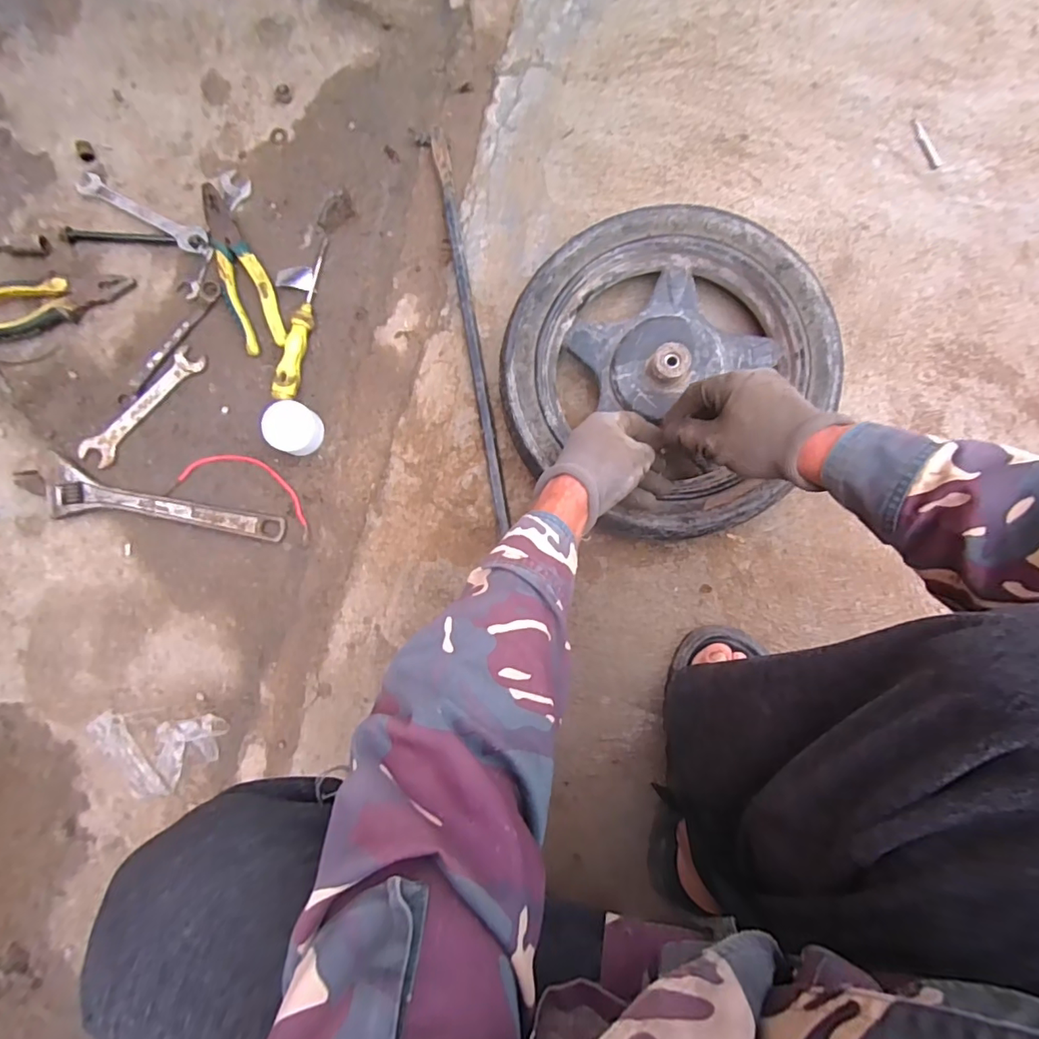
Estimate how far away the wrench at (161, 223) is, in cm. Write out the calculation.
Edges: (79, 181), (210, 250)
True span parallel to the image plane: about 16.7 cm
Span in pixels = sqrt((210 - 79)^2 + (250 - 181)^2) = 148 px
Focal length: about 520 px
Distance from the camera = focal length * true span / span in pixels = 520 * 16.7 / 148 = 58.7 cm
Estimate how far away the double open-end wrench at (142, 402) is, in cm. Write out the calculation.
Edges: (205, 356), (96, 465)
True span parallel to the image plane: about 17.9 cm
Span in pixels = sqrt((205 - 96)^2 + (465 - 356)^2) = 154 px
Distance from the camera = focal length * true span / span in pixels = 520 * 17.9 / 154 = 60.4 cm
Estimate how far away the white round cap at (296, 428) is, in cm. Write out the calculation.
Edges: (260, 428), (324, 428)
True span parallel to the image plane: about 7.5 cm
Span in pixels = 324 - 260 = 64 px
Distance from the camera = focal length * true span / span in pixels = 520 * 7.5 / 64 = 60.9 cm
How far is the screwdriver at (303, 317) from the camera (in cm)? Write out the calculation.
Edges: (322, 239), (285, 400)
True span parallel to the image plane: about 19.5 cm
Span in pixels = sqrt((322 - 285)^2 + (400 - 239)^2) = 165 px
Distance from the camera = focal length * true span / span in pixels = 520 * 19.5 / 165 = 61.5 cm
